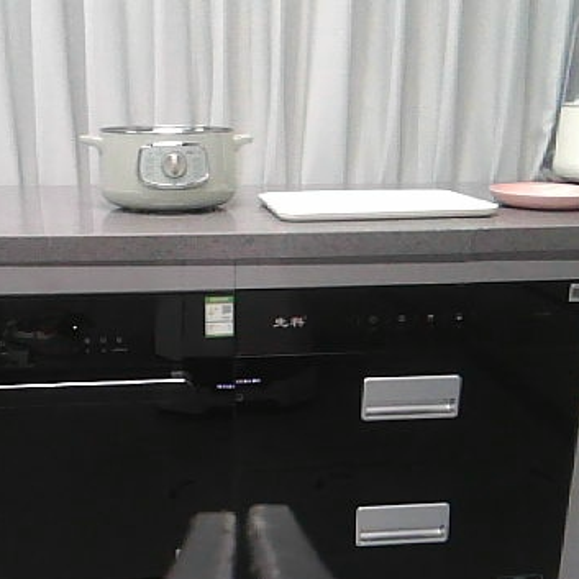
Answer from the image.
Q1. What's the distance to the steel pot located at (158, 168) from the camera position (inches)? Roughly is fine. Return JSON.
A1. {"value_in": 52}

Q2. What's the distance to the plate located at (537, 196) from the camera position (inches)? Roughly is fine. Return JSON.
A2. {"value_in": 55}

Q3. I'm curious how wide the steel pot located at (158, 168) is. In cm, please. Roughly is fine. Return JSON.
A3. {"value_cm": 13}

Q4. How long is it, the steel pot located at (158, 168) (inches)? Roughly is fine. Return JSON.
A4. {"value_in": 9}

